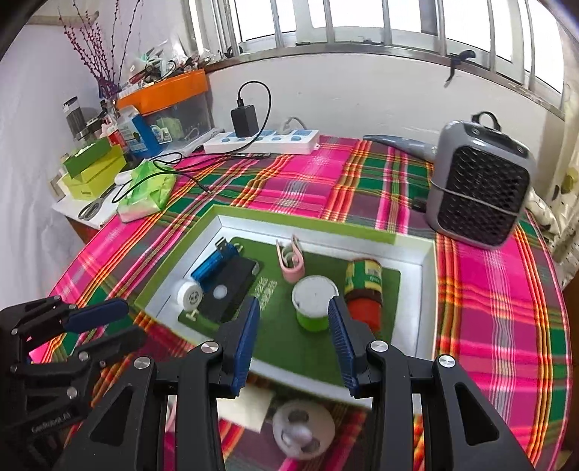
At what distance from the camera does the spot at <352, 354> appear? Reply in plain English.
The camera sees the spot at <352, 354> at a depth of 71 mm.
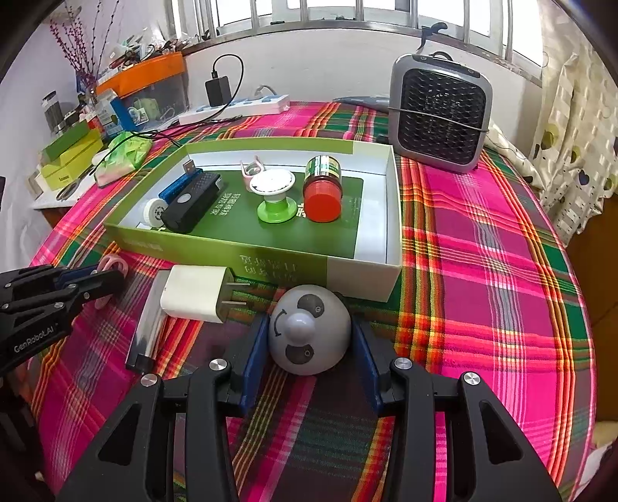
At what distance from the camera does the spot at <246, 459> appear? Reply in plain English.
The camera sees the spot at <246, 459> at a depth of 82 mm.
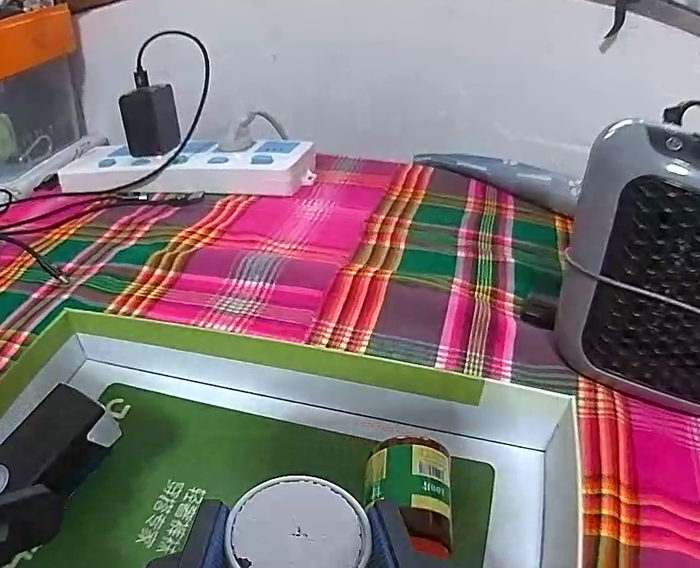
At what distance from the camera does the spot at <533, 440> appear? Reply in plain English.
The camera sees the spot at <533, 440> at a depth of 194 mm.
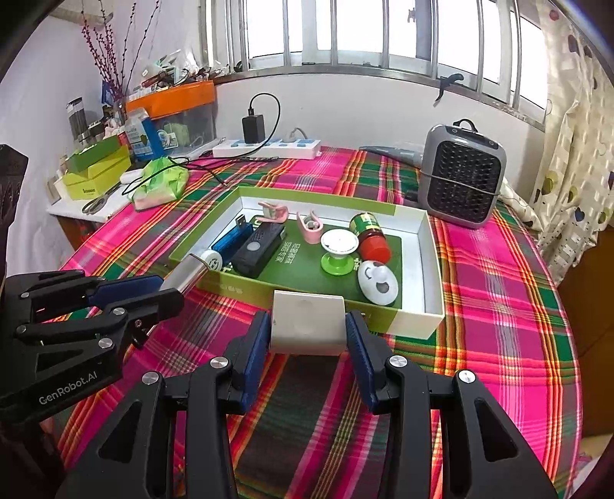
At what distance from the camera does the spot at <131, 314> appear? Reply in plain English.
The camera sees the spot at <131, 314> at a depth of 98 mm.
